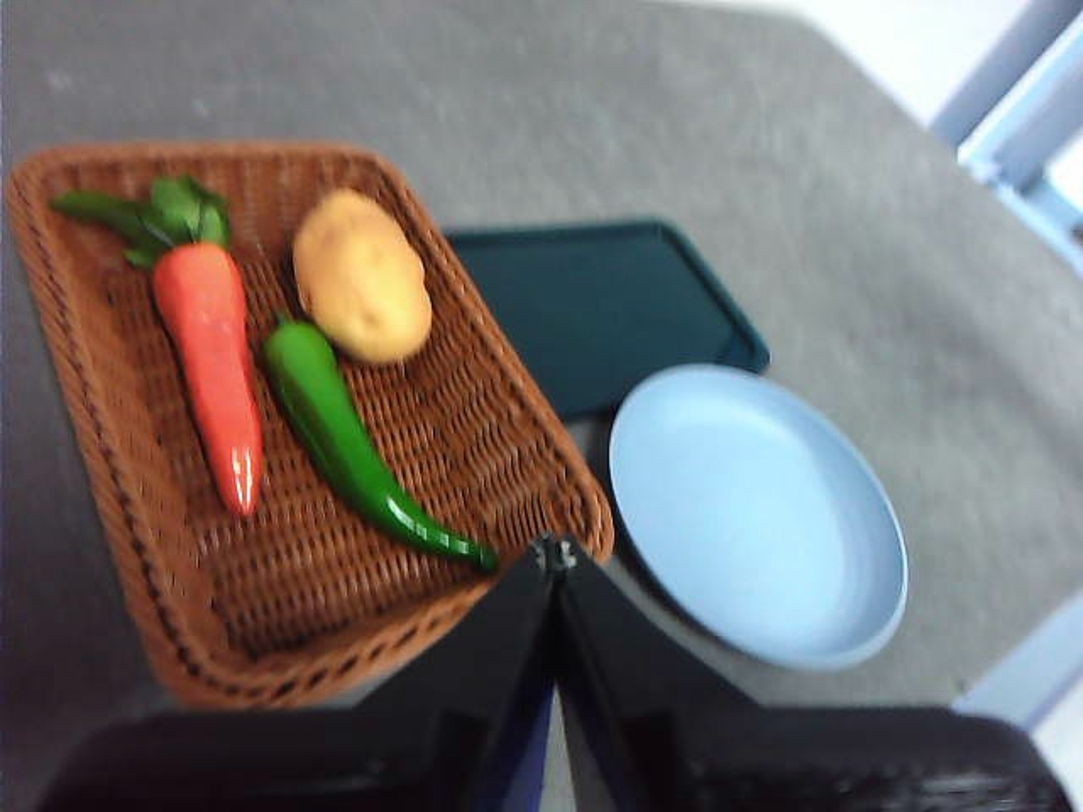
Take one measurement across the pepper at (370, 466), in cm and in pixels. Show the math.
Physical size ≈ 13.4 cm
Edge pixels: (268, 338), (440, 554)
Size in pixels = √((440 − 268)² + (554 − 338)²) = 276 px
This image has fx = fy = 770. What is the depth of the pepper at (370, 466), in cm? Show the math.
Distance = focal length × physical size ÷ size in pixels = 770 × 13.4 ÷ 276 = 37.4 cm
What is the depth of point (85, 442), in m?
0.296
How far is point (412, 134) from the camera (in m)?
0.580
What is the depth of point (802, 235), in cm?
70.8
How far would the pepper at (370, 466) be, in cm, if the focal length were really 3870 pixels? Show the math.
Distance = focal length × physical size ÷ size in pixels = 3870 × 13.4 ÷ 276 = 187.9 cm
